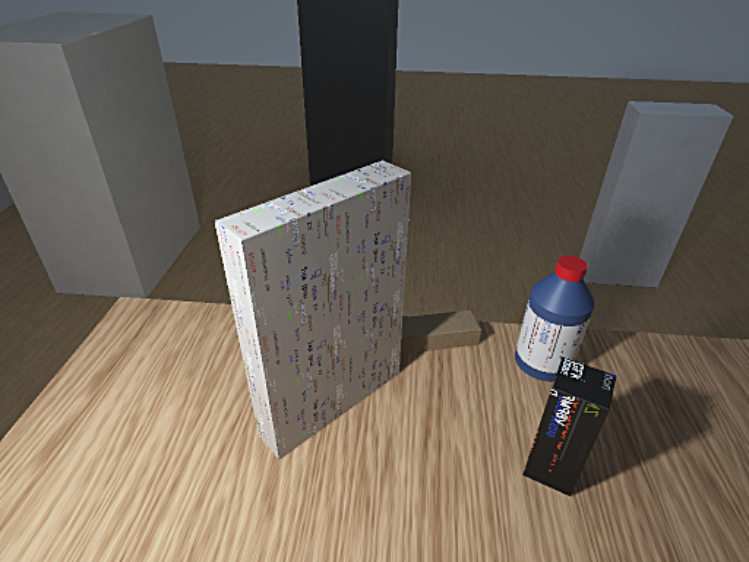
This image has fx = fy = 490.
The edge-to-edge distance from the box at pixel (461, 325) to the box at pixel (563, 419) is 14.8 centimeters.
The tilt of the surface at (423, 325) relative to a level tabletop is 0 deg.
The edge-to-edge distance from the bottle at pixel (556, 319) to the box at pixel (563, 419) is 9.2 centimeters.
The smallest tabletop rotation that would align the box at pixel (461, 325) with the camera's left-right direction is 10 deg.
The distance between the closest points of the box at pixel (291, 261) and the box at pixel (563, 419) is 16.5 centimeters.
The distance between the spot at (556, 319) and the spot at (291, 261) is 30.1 centimeters.
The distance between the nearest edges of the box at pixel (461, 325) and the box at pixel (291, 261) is 1.8 centimeters.
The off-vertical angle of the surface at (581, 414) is 0 deg.
